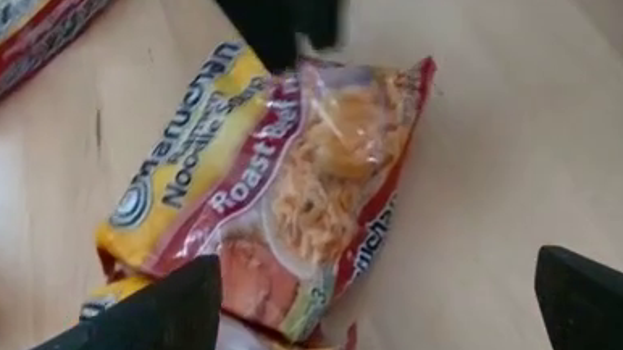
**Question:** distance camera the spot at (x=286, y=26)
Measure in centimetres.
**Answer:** 17 cm.

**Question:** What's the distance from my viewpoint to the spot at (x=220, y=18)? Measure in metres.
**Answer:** 0.30 m.

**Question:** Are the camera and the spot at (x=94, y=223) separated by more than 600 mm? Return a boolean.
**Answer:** False

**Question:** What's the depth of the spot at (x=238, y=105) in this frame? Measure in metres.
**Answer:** 0.21 m.

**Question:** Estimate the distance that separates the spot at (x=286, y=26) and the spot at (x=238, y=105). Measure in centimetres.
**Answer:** 6 cm.

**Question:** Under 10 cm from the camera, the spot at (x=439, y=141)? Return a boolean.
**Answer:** False

